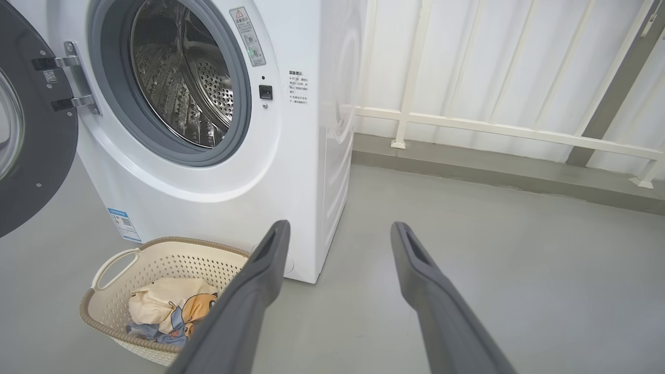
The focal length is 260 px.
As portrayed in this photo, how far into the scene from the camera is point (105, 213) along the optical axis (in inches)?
32.51

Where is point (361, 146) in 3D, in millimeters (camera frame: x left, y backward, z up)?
(-147, -1235, 186)

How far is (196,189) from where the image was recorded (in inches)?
21.88

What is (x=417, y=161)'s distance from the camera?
117.5 cm

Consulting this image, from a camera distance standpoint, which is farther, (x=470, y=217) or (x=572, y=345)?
(x=470, y=217)

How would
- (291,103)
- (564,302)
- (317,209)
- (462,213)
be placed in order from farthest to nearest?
(462,213)
(564,302)
(317,209)
(291,103)

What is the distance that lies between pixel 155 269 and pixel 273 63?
49.8 centimetres

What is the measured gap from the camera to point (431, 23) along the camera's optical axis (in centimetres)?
99.6

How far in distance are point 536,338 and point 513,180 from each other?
744 millimetres

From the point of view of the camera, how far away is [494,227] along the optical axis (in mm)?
868

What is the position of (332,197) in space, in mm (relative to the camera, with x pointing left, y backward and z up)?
(-6, -634, -28)

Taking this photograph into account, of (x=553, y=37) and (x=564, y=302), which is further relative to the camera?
(x=553, y=37)

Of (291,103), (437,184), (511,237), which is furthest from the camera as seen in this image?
(437,184)

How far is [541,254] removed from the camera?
29.82 inches

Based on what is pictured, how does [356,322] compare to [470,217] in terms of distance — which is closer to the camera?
[356,322]

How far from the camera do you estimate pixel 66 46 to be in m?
0.43

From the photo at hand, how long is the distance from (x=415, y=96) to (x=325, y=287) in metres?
0.91

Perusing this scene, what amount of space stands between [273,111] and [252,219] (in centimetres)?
23.5

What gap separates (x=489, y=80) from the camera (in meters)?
1.03

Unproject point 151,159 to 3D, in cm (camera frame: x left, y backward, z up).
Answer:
(37.6, -54.5, 5.7)

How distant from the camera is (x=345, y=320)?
0.56 metres

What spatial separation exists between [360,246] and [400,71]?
0.78 metres

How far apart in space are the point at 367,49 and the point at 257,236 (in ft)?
3.03
